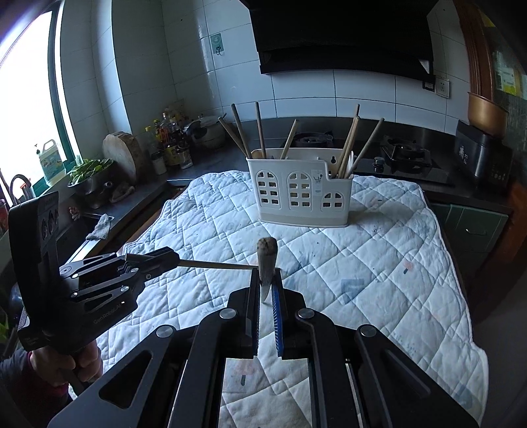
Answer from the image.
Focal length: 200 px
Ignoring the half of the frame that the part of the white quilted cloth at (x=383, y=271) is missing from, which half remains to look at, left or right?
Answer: Right
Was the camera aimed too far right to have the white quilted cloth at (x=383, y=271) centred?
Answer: No
